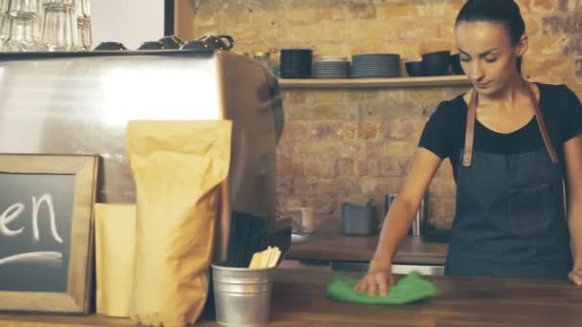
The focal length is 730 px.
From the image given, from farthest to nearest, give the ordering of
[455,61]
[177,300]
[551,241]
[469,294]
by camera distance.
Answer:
[455,61]
[551,241]
[469,294]
[177,300]

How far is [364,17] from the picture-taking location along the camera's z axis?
3.59 metres

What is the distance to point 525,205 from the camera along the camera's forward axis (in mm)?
2066

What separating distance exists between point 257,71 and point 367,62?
2130 millimetres

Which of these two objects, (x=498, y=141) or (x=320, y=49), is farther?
(x=320, y=49)

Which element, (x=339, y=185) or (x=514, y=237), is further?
(x=339, y=185)

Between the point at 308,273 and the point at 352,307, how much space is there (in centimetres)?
34

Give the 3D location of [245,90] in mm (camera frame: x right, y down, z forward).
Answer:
(-78, -125, 1239)

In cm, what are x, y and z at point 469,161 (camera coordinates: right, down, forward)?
(52, -1, 210)

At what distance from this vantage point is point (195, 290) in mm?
1029

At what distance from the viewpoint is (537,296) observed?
1.27m

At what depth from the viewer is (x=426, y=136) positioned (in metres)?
2.03

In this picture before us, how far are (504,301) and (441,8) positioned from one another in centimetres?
252

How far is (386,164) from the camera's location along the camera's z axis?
141 inches

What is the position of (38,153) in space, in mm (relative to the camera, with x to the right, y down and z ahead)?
(-416, -17, 1195)

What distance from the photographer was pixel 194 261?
3.34 feet

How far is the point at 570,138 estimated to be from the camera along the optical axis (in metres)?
2.01

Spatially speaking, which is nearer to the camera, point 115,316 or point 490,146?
point 115,316

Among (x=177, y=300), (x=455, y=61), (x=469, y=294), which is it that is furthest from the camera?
(x=455, y=61)

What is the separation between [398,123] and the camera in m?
3.57

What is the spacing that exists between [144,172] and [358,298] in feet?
1.37

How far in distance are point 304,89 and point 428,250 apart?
3.78ft

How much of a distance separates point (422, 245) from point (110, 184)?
204cm
